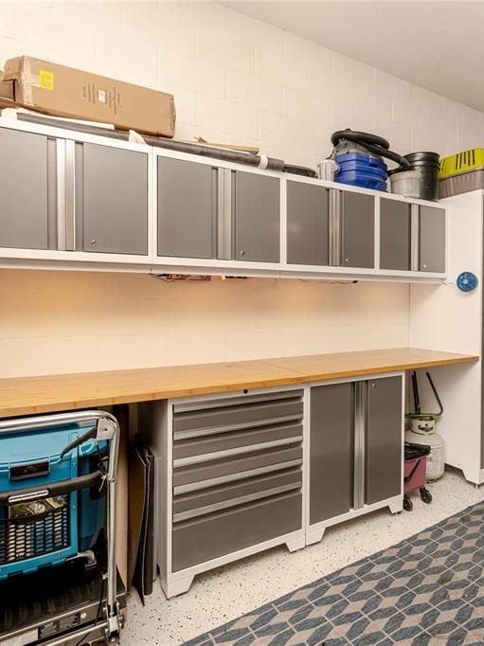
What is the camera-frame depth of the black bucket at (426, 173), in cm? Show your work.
Edges: (422, 151), (422, 199)
True size across the line of sight ≈ 36.1 cm
Apparent size = 199 − 151 = 48 px
Focal length ≈ 410 px
Depth = focal length × true size ÷ apparent size = 410 × 36.1 ÷ 48 = 308.4 cm
